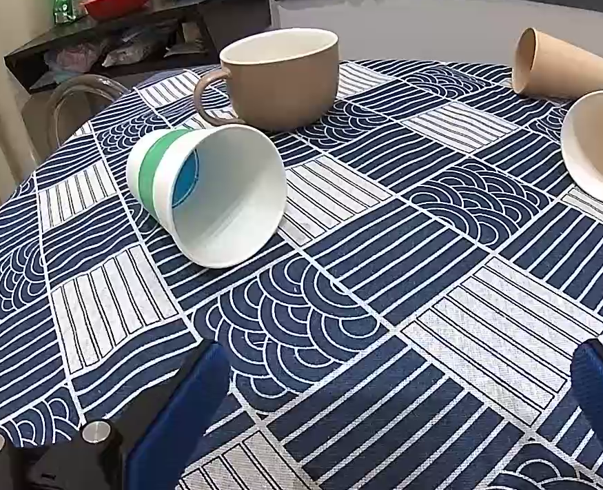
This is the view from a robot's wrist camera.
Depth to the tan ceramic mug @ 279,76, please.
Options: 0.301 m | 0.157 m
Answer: 0.301 m
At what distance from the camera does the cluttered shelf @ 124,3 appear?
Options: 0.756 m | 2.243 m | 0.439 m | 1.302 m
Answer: 0.756 m
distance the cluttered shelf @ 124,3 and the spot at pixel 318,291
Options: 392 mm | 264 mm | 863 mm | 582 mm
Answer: 863 mm
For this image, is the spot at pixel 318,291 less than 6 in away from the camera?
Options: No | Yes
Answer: No
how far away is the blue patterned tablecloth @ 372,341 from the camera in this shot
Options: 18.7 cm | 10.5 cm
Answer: 18.7 cm
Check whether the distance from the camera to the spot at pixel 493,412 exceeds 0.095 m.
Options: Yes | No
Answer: Yes
